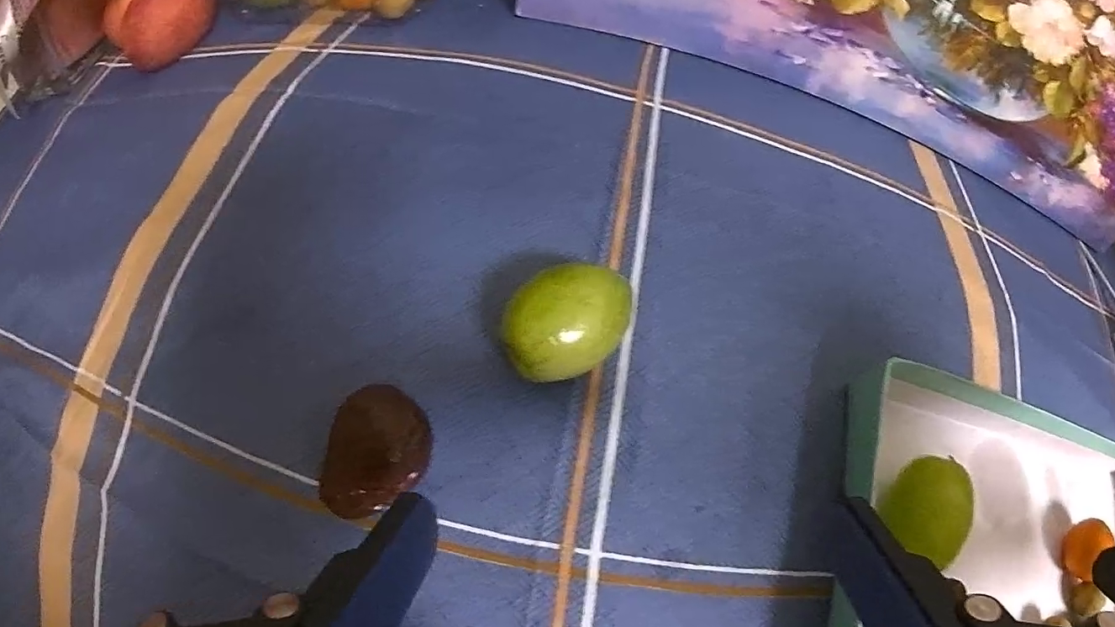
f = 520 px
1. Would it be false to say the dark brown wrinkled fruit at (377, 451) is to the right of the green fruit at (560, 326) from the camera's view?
yes
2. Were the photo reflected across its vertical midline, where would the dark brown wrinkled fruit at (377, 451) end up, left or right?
right
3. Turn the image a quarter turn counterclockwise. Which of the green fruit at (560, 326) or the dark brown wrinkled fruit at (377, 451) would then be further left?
the green fruit
